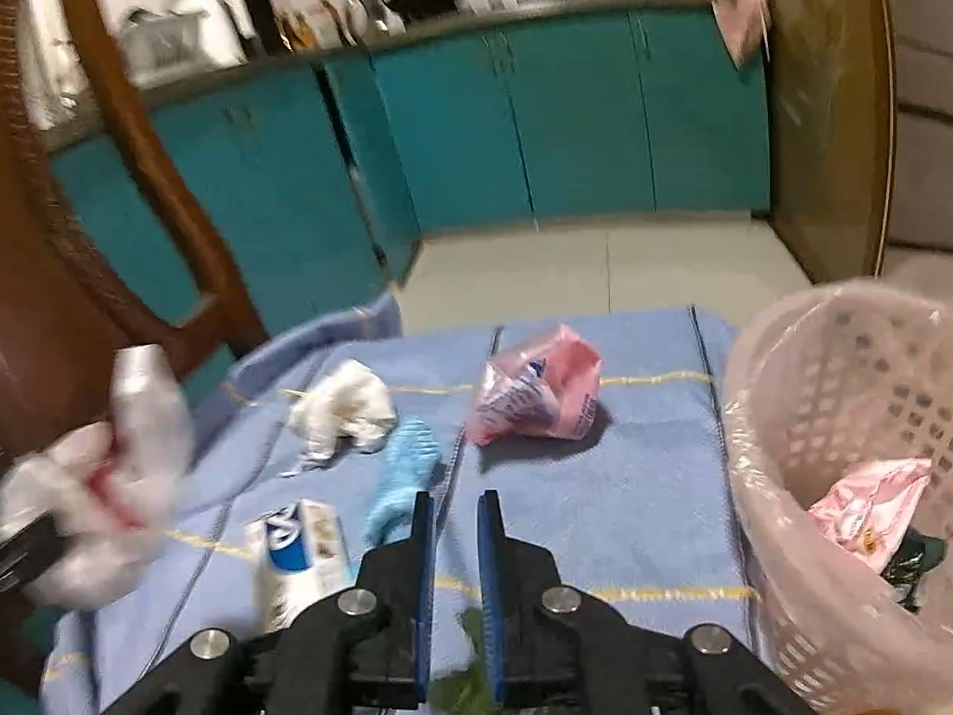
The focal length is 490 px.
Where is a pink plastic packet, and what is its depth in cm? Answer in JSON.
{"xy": [538, 397], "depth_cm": 28.0}
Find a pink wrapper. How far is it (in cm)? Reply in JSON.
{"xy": [871, 504], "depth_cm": 25.4}
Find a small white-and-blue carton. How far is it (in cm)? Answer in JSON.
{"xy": [301, 560], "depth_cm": 24.7}
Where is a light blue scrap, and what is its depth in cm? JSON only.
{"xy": [404, 477], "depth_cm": 27.7}
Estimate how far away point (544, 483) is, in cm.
27.8
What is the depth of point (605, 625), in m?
0.070
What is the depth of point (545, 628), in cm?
7.5
